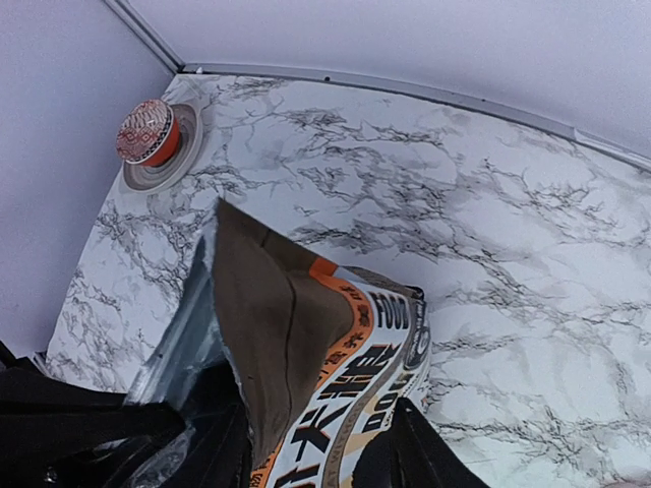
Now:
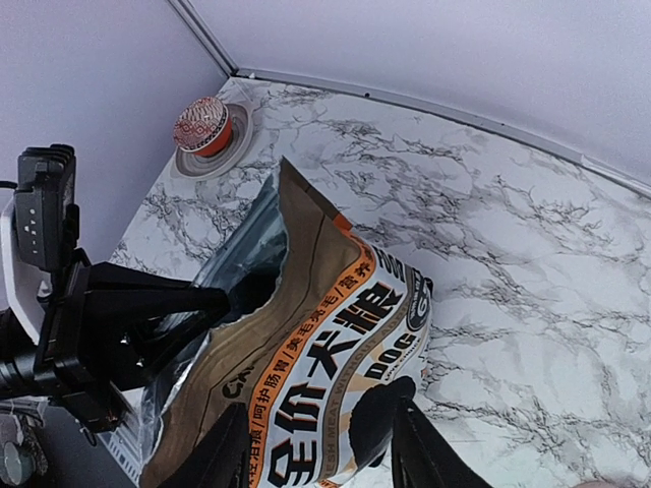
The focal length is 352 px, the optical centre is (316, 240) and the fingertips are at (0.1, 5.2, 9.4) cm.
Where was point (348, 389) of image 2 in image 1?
[345, 453]
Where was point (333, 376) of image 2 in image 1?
[326, 448]
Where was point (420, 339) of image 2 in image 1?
[419, 374]
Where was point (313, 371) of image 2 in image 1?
[302, 454]
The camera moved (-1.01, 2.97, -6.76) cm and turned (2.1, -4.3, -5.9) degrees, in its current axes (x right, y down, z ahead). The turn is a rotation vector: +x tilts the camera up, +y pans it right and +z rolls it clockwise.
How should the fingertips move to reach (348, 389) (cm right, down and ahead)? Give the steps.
Match in image 1: (345, 453)
Lens distortion: too large to triangulate
Estimated depth: about 26.4 cm
Right of the camera: about 2.5 cm
Down from the camera: about 11.9 cm
From the fingertips = (right, down, depth) - fingertips = (2.5, 11.9, 26.4) - (0.1, 5.2, 9.4) = (2.4, 6.7, 17.0) cm
Between the fingers? no
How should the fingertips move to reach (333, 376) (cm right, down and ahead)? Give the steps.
Match in image 1: (326, 448)
Lens distortion: too large to triangulate
Estimated depth: about 24.5 cm
Right of the camera: about 1.2 cm
Down from the camera: about 10.0 cm
From the fingertips = (right, down, depth) - fingertips = (1.2, 10.0, 24.5) - (0.1, 5.2, 9.4) = (1.1, 4.8, 15.1) cm
Between the fingers? no
